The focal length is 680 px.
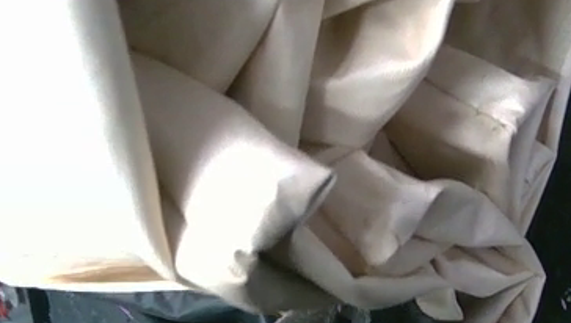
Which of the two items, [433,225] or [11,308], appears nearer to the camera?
[433,225]

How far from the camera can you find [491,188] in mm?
105

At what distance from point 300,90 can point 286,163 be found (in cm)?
1.4

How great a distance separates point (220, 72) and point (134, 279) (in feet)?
0.138

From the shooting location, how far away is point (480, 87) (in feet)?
0.335

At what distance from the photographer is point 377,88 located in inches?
3.82

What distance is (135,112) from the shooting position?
9.2 cm

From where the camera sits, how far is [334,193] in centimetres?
10.2

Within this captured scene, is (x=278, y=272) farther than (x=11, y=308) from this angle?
No

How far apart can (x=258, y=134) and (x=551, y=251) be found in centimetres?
6.0

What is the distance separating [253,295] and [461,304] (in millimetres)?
43

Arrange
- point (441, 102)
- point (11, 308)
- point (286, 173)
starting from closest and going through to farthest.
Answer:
point (286, 173) → point (441, 102) → point (11, 308)

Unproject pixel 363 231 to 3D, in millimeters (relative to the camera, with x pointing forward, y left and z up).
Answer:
(100, -12, -10)

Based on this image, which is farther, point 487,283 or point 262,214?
point 487,283

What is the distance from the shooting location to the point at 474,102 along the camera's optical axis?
10.3cm

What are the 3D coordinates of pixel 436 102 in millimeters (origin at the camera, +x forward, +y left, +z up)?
(105, -24, 9)

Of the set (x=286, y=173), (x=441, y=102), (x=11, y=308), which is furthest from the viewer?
(x=11, y=308)

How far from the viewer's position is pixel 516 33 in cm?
10.4

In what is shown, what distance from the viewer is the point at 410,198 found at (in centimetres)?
9.8

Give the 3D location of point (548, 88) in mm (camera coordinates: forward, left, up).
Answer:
(102, -41, 11)

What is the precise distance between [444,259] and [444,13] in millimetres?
41

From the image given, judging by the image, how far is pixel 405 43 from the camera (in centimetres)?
9.5
